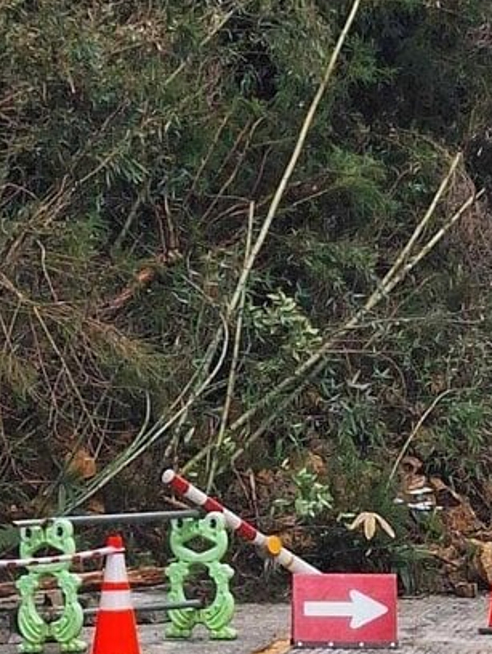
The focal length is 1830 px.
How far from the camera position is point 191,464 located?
1629 cm

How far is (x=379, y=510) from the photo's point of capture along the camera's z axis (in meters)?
16.9

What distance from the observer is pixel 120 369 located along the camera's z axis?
16126 millimetres

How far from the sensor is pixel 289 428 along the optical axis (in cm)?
1770

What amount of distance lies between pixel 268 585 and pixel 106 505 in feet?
5.26

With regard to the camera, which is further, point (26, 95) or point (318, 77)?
point (318, 77)

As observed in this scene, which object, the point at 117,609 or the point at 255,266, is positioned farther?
the point at 255,266

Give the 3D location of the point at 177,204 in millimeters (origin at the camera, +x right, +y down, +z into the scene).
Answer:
(-692, -1235, 18445)

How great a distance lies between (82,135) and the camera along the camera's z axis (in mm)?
16448

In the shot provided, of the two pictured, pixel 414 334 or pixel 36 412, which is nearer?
pixel 36 412

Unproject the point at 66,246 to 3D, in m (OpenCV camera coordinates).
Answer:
(-1.56, -0.71, 16.02)

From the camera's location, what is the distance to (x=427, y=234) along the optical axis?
21266 millimetres

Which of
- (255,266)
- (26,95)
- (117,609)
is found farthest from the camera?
(255,266)

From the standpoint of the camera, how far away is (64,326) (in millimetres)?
15596

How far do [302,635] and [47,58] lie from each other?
19.3ft

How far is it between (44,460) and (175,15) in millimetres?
4547

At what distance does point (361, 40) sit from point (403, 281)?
292cm

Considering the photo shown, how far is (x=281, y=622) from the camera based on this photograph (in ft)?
46.2

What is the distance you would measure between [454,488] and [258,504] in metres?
3.35

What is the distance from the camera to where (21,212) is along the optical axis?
51.8ft

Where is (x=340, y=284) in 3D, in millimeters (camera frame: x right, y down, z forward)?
(980, -441, 18939)

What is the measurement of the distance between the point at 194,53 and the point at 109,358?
351cm

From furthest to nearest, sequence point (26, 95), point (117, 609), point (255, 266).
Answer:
1. point (255, 266)
2. point (26, 95)
3. point (117, 609)
